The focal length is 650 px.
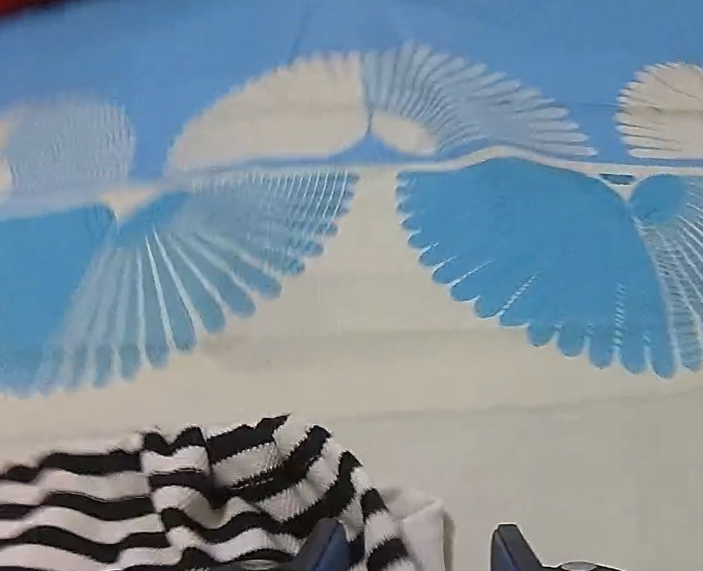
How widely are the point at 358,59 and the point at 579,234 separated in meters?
0.249

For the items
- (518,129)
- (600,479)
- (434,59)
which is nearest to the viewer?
(600,479)

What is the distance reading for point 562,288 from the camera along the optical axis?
0.983 feet

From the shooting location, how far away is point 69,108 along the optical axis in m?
0.504

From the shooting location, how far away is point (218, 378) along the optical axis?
28.3 centimetres

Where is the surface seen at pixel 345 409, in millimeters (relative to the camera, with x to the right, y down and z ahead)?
(-3, 51, 264)

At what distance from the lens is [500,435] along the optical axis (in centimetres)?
24.6

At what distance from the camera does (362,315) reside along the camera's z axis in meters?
0.300

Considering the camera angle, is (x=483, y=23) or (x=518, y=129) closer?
(x=518, y=129)

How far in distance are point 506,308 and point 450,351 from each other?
1.45 inches

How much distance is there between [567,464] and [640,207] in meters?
0.175

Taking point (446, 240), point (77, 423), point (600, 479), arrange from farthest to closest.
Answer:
1. point (446, 240)
2. point (77, 423)
3. point (600, 479)

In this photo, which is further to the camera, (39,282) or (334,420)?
(39,282)

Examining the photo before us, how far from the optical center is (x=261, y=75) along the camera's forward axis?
19.33 inches

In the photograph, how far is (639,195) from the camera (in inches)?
13.68

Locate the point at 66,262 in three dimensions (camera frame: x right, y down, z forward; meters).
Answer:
(-0.167, -0.018, 0.357)

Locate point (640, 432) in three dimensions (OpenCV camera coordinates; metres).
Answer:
(0.116, 0.057, 0.240)

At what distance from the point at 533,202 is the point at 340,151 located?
12.4 cm

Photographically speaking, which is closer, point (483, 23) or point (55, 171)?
point (55, 171)

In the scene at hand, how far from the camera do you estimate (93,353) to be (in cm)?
30.3

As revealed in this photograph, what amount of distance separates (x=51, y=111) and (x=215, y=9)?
0.668 ft

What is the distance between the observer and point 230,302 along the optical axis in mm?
315

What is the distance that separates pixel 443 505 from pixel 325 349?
0.092 m
